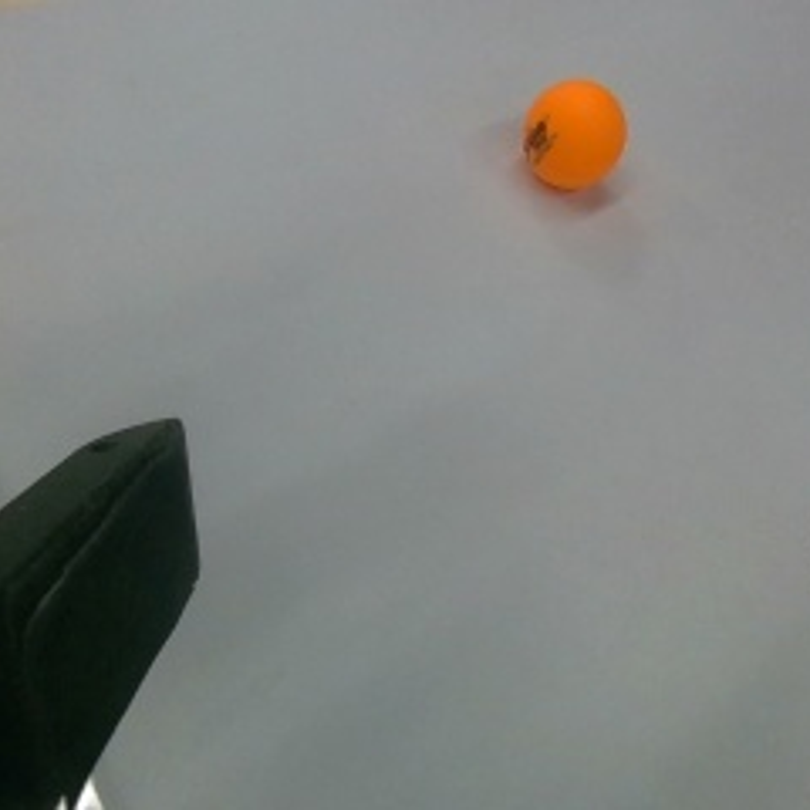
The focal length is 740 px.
Width across the orange ball @ x=575, y=126, please.
1: 2.4 centimetres 2: 4.0 centimetres
2
Need depth of the orange ball @ x=575, y=126 from the camera.
1: 44.8 centimetres 2: 26.9 centimetres
2
